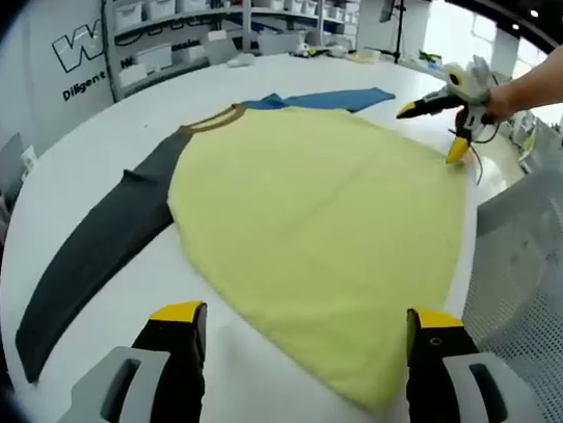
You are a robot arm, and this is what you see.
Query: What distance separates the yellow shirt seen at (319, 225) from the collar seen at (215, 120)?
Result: roughly 28.9 centimetres
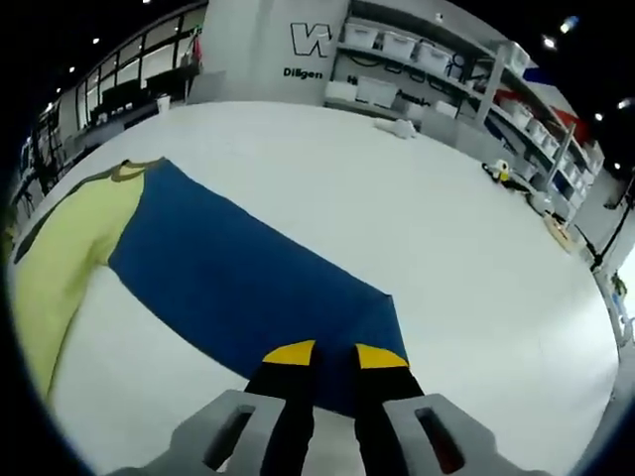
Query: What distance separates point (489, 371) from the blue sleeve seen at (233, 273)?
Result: roughly 23.3 centimetres
